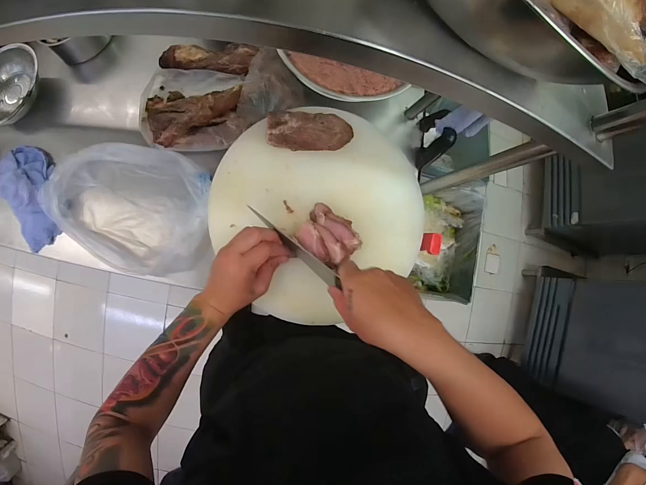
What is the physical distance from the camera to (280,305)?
53.7 centimetres

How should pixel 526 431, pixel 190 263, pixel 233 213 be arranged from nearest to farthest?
pixel 526 431 → pixel 233 213 → pixel 190 263

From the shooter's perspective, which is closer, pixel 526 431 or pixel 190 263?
pixel 526 431

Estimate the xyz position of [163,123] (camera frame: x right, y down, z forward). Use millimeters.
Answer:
(-282, -216, 538)

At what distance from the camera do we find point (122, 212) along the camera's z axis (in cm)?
57.0

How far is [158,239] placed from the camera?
1.971 feet

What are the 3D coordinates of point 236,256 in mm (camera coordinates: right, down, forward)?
(-118, 19, 459)

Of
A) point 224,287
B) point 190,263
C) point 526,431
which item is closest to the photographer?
point 526,431

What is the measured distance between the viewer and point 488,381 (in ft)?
1.077

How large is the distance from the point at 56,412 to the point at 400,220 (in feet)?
5.589

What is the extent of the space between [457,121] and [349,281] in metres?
0.382

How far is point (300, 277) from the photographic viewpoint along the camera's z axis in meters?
0.530

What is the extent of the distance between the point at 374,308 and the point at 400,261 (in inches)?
8.46

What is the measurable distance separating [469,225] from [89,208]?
40.43 inches

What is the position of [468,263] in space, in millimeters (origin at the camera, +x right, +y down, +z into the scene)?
(447, 61, 983)

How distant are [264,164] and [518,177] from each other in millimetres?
1726

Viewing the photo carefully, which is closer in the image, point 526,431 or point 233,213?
point 526,431

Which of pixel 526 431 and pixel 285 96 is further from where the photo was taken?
pixel 285 96

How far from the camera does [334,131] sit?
0.535 meters

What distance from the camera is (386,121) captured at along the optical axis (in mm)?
706

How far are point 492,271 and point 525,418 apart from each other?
1553 mm

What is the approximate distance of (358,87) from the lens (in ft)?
1.989

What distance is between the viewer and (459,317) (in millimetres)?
1629
